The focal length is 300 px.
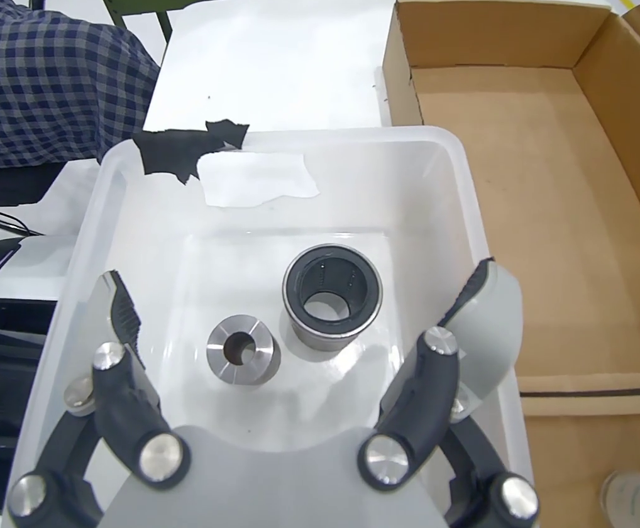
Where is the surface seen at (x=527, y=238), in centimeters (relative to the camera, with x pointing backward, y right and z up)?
(-24.6, 16.2, 1.9)

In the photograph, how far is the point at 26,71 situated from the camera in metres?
0.302

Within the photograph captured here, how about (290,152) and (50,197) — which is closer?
(290,152)

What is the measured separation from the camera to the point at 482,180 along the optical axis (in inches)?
10.44

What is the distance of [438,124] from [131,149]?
26.5 centimetres

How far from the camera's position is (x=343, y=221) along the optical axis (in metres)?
0.238

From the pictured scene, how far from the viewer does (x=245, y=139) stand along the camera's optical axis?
0.524 ft

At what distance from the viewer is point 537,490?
7.24 inches

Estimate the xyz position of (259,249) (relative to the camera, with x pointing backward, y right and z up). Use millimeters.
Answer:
(-243, -51, 11)

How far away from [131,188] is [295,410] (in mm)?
178

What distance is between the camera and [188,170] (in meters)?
0.175

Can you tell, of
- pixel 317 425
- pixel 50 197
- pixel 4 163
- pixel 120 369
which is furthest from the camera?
pixel 50 197

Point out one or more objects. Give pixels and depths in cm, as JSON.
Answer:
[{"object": "black cylindrical bearing", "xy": [332, 302], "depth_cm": 22.7}, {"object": "smaller silver metal bushing", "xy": [242, 348], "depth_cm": 17.5}]

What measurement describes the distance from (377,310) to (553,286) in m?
0.164

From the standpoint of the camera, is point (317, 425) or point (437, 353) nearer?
point (437, 353)

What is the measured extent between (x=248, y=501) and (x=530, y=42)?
0.423 metres

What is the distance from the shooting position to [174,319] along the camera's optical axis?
0.221 metres

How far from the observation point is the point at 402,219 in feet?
0.757
